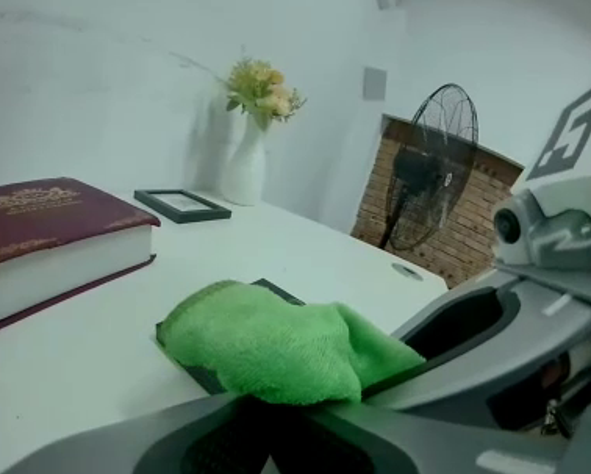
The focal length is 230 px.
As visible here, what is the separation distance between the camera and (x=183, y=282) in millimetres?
192

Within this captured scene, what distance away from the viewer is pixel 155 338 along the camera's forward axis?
124 millimetres

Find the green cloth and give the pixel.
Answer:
(269,343)

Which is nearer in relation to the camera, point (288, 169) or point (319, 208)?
point (288, 169)

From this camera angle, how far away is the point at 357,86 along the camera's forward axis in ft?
4.687

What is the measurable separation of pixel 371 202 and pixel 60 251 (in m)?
1.911

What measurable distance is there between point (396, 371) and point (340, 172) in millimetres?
1743

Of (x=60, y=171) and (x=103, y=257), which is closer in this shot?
(x=103, y=257)

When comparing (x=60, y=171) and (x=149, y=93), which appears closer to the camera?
(x=60, y=171)

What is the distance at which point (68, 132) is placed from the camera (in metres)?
0.261

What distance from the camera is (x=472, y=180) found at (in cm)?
154.6

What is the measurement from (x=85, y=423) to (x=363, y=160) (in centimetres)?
183.0

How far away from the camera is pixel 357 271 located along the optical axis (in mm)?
355

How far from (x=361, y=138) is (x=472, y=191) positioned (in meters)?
0.881

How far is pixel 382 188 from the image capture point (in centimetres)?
180.0

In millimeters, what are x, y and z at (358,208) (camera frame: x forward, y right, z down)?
(1893, 502, -228)

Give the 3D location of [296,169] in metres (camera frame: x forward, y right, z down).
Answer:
(1.066, 0.006, -0.302)

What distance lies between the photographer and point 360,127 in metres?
1.648
